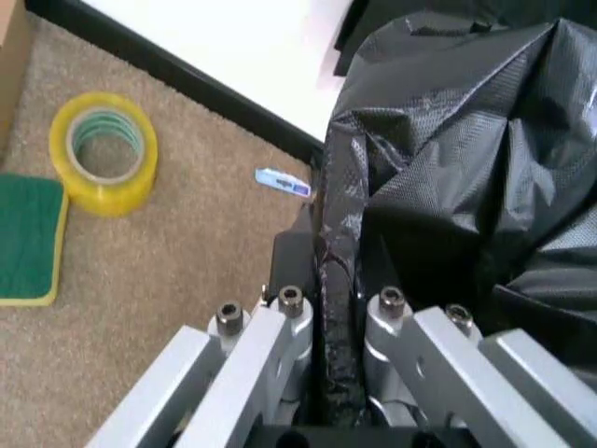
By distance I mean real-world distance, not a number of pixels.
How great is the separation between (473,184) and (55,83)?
0.525 meters

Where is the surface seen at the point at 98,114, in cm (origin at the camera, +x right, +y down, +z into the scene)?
(-26.8, -11.3, 40.4)

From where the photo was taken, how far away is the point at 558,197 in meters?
0.123

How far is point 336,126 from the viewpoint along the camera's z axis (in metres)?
0.115

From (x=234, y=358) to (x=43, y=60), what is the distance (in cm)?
53.1

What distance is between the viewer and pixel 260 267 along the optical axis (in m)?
0.486

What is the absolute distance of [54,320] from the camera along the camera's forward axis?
0.346 metres

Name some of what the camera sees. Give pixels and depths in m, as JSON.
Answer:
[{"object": "yellow tape roll", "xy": [103, 152], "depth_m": 0.420}, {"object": "green sponge", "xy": [28, 238], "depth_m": 0.336}]

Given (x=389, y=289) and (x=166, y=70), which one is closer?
(x=389, y=289)

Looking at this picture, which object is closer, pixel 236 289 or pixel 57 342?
pixel 57 342

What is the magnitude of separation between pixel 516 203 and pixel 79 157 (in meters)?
0.480

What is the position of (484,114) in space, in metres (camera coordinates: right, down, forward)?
(0.073, -0.033, 0.117)

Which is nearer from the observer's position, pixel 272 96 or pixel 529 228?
pixel 529 228

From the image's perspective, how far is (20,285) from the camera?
32.0 centimetres

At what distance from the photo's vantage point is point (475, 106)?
115 mm

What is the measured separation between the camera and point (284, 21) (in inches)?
15.49

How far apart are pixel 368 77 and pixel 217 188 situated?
39.7 centimetres

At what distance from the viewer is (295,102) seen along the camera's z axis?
0.493 m
